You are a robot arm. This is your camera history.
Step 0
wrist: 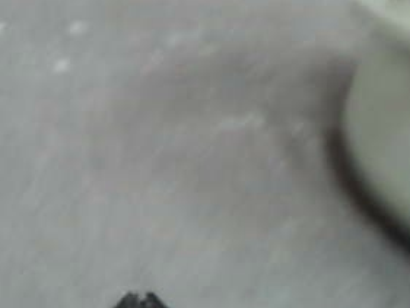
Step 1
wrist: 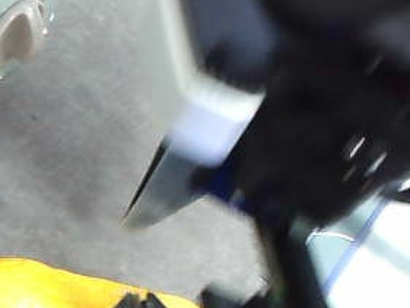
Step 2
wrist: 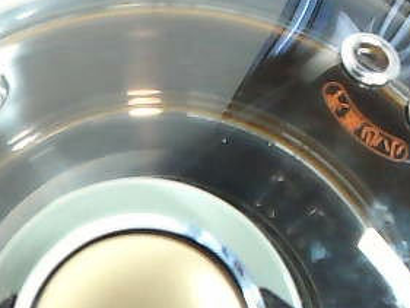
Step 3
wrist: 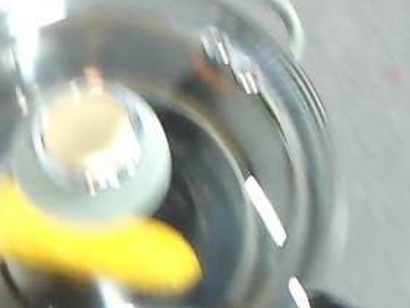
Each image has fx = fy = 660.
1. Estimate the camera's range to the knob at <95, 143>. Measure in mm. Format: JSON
{"estimate_mm": 273}
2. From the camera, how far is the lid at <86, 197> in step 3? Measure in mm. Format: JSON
{"estimate_mm": 279}
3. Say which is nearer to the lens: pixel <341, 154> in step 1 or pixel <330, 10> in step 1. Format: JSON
{"estimate": "pixel <330, 10> in step 1"}
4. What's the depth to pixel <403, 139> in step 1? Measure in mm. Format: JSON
{"estimate_mm": 208}
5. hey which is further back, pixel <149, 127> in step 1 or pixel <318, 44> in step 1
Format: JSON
{"estimate": "pixel <149, 127> in step 1"}
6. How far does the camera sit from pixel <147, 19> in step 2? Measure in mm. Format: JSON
{"estimate_mm": 209}
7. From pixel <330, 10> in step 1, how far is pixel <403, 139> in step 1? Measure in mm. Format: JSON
{"estimate_mm": 54}
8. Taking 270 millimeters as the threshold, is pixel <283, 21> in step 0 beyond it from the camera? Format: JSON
{"estimate": true}
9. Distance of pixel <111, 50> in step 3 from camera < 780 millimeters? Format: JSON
{"estimate": true}
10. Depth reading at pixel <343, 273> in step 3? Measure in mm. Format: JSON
{"estimate_mm": 467}
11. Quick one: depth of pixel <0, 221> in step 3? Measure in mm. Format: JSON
{"estimate_mm": 364}
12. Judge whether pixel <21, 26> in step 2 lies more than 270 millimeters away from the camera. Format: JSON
{"estimate": false}
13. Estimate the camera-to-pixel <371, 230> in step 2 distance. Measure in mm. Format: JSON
{"estimate_mm": 208}
